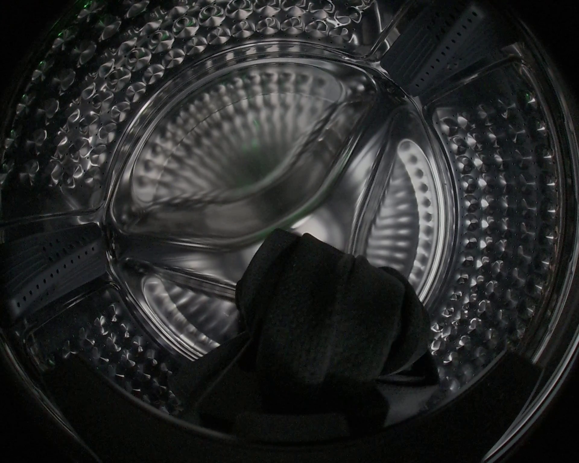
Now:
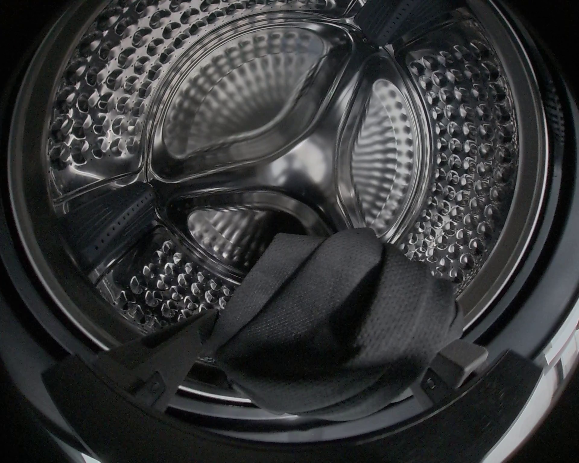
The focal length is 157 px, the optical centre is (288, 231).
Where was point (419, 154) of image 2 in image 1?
[442, 232]
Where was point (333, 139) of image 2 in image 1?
[347, 217]
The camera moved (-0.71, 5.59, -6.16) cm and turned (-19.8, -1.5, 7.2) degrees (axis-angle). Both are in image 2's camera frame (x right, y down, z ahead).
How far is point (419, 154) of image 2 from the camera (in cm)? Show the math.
Same point in image 1: (442, 232)
Lens distortion: too large to triangulate
Depth by eye: about 23.6 cm
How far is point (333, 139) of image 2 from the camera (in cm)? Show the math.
Same point in image 1: (347, 217)
Lens distortion: too large to triangulate
Depth by eye: about 17.9 cm
